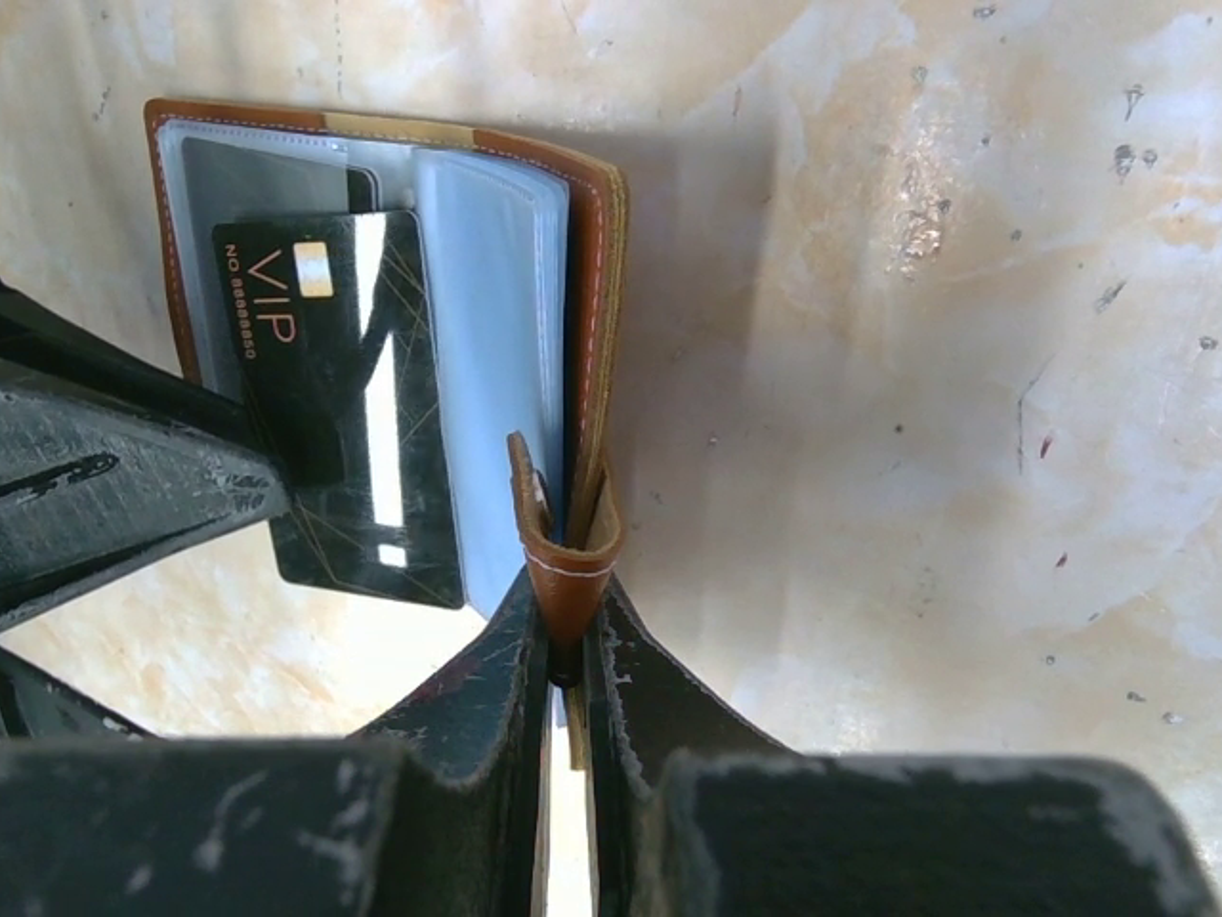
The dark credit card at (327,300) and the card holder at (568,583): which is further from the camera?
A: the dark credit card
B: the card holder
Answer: A
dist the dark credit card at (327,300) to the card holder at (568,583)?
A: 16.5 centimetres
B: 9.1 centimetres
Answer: B
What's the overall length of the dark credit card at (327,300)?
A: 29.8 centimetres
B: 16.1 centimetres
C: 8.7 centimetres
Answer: C
